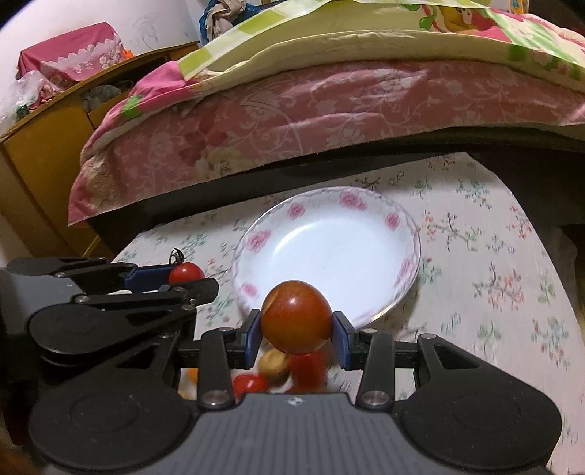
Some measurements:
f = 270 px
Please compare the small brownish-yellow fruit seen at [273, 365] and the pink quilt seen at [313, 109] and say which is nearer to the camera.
The small brownish-yellow fruit
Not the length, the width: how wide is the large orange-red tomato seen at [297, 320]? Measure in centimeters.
3.4 cm
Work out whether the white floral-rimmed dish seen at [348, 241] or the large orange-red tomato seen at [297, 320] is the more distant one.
The white floral-rimmed dish
